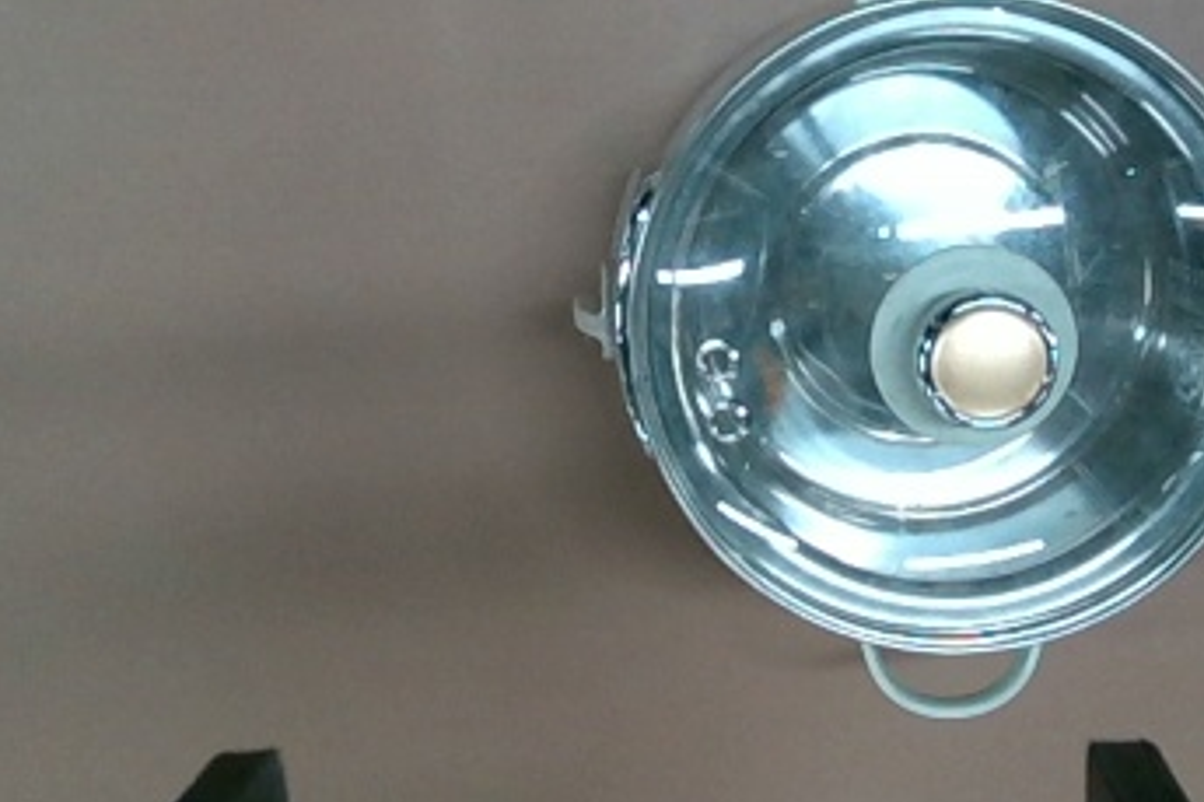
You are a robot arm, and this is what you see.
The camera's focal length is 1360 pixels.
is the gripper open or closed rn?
Open

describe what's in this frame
A round pot with a clear lid and a round knob sits on a plain brownish surface, cut off at the right edge, with two dark gripper tips at the bottom.

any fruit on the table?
No, none in view

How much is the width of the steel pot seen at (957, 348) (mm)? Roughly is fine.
241

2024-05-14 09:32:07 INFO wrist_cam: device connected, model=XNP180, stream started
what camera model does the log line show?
The log shows model XNP180.

